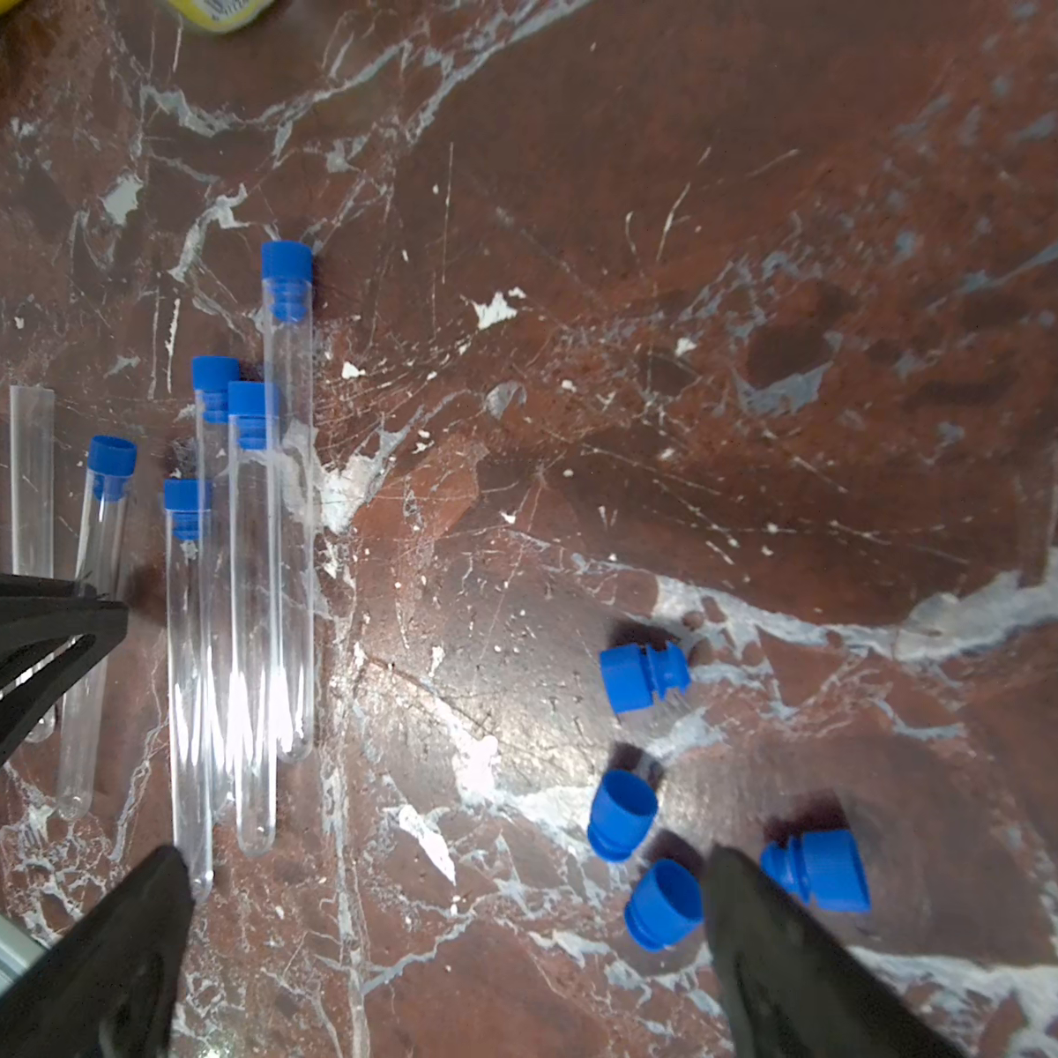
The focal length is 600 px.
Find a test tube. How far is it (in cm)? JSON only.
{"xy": [182, 494], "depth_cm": 21.1}
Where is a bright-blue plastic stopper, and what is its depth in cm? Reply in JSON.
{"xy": [640, 670], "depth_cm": 14.9}
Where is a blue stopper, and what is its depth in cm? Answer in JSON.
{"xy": [664, 909], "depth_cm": 15.2}
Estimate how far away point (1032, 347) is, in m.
0.122
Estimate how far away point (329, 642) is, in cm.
20.7
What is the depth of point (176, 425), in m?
0.225
